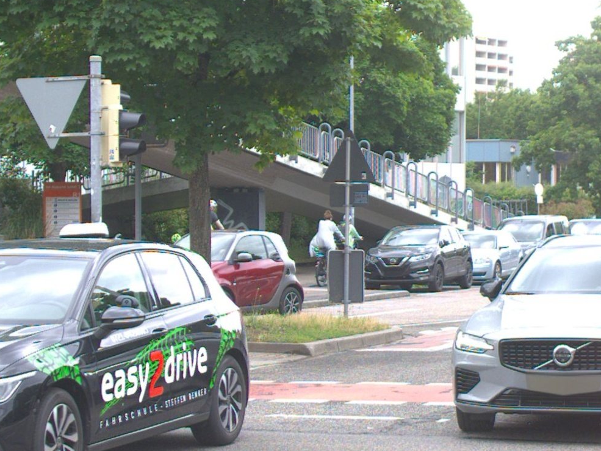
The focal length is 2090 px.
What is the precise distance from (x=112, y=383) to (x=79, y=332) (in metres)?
0.36

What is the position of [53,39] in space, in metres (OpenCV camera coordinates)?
(-3.14, -2.35, 26.70)

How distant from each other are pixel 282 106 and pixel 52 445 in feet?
45.1

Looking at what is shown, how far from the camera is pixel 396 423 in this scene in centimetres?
1607

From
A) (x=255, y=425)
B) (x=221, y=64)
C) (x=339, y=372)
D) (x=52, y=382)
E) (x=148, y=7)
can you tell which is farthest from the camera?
(x=221, y=64)

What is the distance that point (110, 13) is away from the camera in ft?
79.1

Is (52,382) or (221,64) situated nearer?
(52,382)

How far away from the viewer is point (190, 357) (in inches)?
531

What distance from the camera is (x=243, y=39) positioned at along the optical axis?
24.5 meters

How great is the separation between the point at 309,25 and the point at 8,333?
42.0 ft

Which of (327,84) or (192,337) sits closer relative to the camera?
(192,337)

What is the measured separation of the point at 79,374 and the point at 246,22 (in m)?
13.3

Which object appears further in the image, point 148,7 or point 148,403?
point 148,7

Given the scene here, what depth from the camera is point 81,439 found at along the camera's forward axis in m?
12.1

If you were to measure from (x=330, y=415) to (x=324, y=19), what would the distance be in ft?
27.3

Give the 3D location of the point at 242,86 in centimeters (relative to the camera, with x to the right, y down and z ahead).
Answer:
(-71, -169, 2567)

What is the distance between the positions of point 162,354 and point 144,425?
18.3 inches

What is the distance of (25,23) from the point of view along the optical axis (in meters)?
24.7

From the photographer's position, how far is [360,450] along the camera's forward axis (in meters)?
14.3

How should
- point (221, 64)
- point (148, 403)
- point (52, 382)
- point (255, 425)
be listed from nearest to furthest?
point (52, 382) → point (148, 403) → point (255, 425) → point (221, 64)

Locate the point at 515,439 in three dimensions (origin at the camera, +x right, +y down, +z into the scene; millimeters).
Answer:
(1566, 1541, 15161)

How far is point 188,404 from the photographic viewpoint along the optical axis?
44.4ft

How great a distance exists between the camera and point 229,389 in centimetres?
1417
